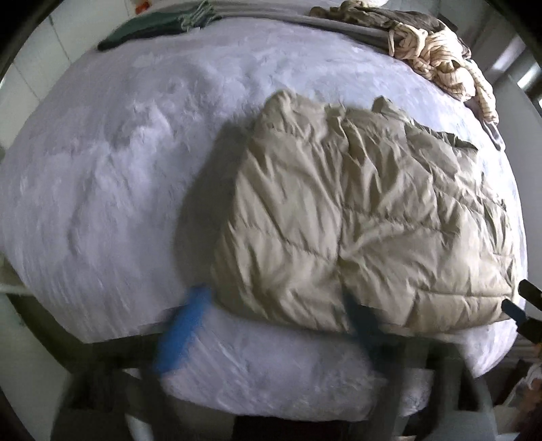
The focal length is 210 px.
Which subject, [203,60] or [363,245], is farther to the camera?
[203,60]

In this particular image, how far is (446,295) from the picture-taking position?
143mm

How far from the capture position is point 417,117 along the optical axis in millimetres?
323

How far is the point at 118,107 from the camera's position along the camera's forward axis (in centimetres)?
28.1

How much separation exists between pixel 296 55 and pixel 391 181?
41.5cm

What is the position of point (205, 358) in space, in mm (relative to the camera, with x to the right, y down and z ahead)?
(-61, 115, 161)

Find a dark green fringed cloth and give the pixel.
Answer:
[152, 26]

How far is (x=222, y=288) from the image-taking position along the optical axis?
16.3 cm

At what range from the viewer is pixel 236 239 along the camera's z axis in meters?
0.158

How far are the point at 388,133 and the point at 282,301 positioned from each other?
22.3 centimetres

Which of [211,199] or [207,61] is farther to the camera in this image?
[207,61]

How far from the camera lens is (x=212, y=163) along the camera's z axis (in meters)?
0.233

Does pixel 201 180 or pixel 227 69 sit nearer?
pixel 201 180

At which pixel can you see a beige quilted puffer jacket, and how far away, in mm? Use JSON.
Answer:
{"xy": [366, 223], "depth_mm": 172}

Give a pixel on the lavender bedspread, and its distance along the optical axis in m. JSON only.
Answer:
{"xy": [118, 169], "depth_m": 0.222}

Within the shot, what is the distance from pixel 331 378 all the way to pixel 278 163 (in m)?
0.214

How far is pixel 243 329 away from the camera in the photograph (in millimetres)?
171

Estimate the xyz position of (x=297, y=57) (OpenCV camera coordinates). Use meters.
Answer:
(0.059, -0.411, 0.358)

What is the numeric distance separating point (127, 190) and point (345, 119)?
0.279 m

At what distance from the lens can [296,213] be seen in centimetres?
16.9
